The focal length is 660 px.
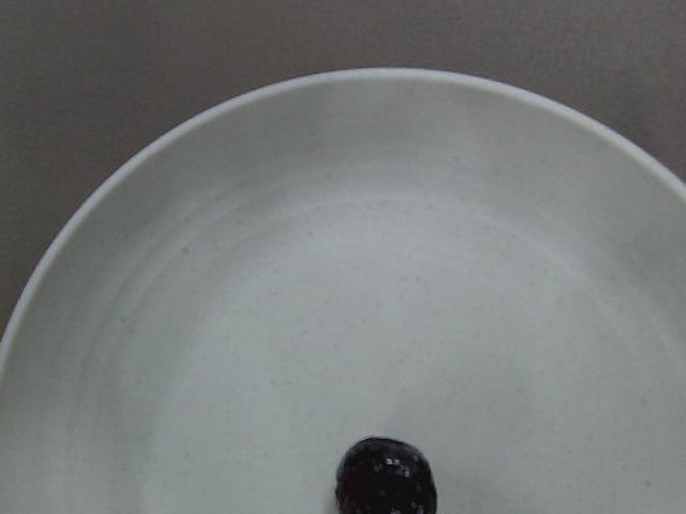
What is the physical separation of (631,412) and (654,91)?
8.8 cm

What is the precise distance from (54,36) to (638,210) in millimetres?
181

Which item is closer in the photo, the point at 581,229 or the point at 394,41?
the point at 581,229

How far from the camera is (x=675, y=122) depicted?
0.600 ft

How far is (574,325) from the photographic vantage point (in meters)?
0.175

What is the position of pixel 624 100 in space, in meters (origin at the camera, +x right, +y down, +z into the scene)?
(0.078, -0.044, 0.186)

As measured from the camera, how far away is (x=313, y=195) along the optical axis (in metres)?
0.185

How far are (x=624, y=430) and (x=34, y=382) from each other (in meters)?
0.155

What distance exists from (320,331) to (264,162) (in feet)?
0.162

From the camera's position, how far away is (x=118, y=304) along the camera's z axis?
0.182m

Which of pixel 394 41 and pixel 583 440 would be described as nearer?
pixel 583 440

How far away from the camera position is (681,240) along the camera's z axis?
6.21 inches

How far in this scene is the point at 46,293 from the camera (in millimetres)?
170

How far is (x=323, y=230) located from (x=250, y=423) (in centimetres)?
5.8

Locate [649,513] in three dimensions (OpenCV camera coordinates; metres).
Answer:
(0.078, 0.065, 0.165)

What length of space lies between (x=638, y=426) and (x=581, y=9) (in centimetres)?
11.7

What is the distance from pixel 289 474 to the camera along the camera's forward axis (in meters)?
0.179

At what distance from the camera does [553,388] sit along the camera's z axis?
17.4cm

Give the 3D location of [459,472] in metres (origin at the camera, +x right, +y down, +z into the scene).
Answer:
(0.031, 0.058, 0.174)

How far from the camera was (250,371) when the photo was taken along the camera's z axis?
0.603 feet
